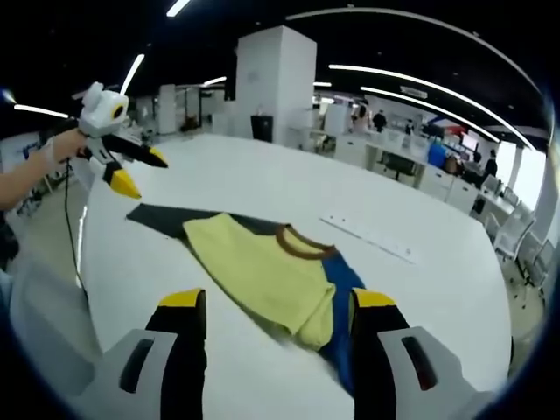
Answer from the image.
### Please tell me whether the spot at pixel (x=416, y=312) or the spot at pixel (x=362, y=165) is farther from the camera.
spot at pixel (x=362, y=165)

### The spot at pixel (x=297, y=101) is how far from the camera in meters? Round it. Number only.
2.8

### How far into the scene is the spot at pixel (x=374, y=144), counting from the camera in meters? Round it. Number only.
1.9

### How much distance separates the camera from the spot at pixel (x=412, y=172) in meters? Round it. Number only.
2.4

